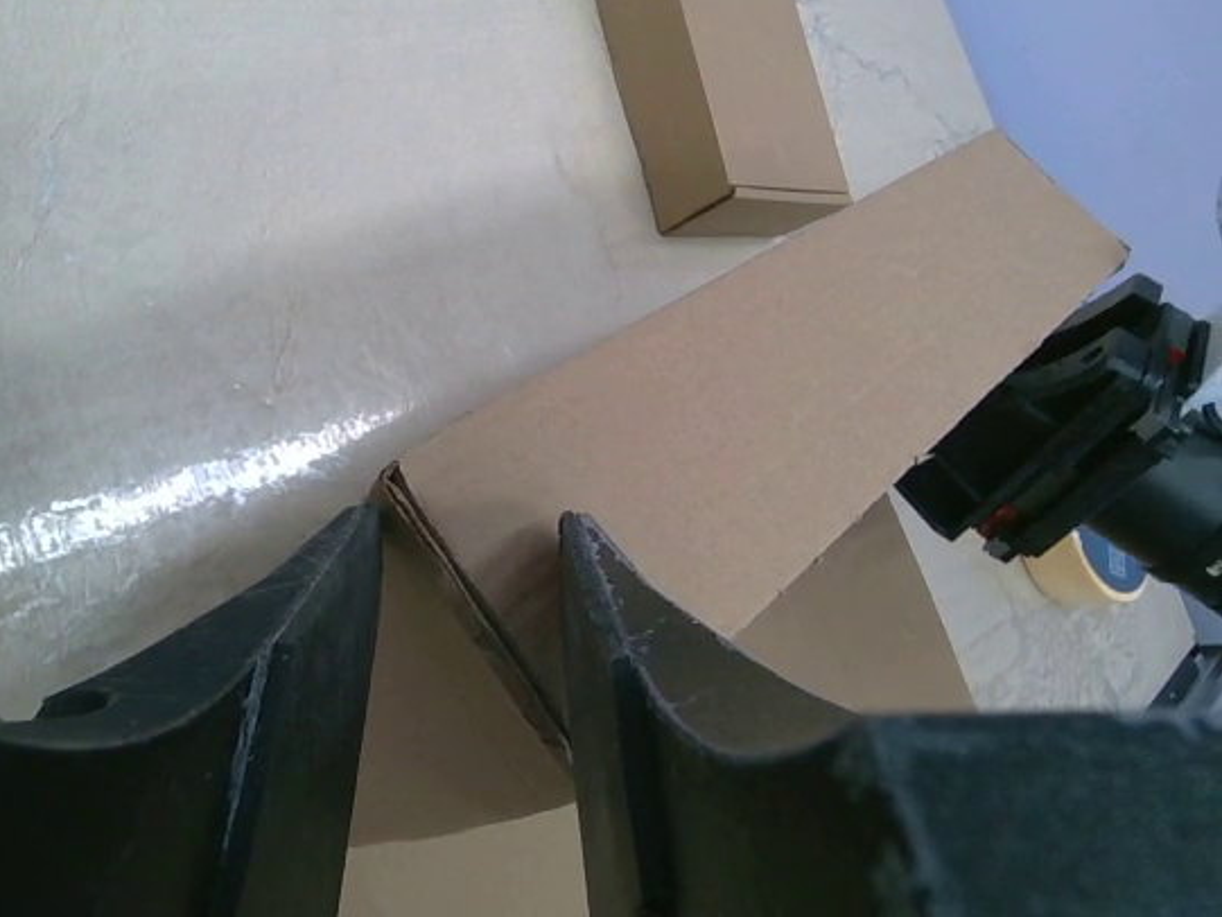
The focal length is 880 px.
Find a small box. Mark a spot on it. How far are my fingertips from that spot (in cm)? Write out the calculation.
Where the fingertips would meet: at (467, 527), depth ≈ 14.8 cm
Small box: at (723, 109), depth ≈ 41.5 cm
Forward = object depth - fingertip depth = 41.5 - 14.8 = 26.7 cm
Right of the fingertips ≈ 10.7 cm
Down from the fingertips ≈ -15.3 cm
Straight-line distance = sqrt(forward^2 + right^2 + down^2) = sqrt(26.7^2 + 10.7^2 + (-15.3)^2) = 32.6 cm
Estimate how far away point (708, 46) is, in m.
0.421
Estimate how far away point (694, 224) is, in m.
0.434
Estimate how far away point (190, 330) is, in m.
0.306
